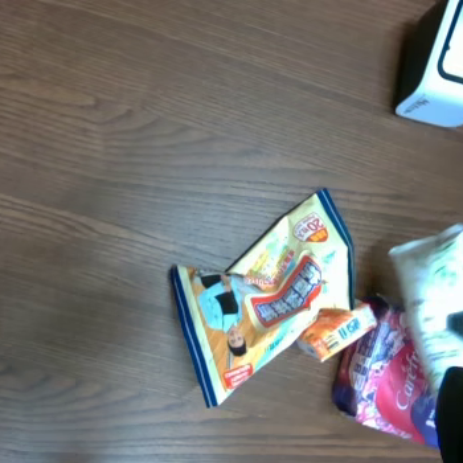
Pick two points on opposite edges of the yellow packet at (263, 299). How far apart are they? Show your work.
Actual size ≈ 19.5 cm
Opposite edges: (187, 340), (352, 253)
Size in the image = √((352 - 187)² + (340 - 253)²) = 187 px
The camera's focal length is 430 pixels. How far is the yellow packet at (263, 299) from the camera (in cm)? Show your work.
Distance from the camera = focal length × actual size / size in the image = 430 × 19.5 / 187 = 44.8 cm
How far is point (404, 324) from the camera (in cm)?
44.0
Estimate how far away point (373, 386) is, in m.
0.434
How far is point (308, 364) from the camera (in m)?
0.476
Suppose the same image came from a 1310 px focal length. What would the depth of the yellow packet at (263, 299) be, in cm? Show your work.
Distance from the camera = focal length × actual size / size in the image = 1310 × 19.5 / 187 = 136.6 cm
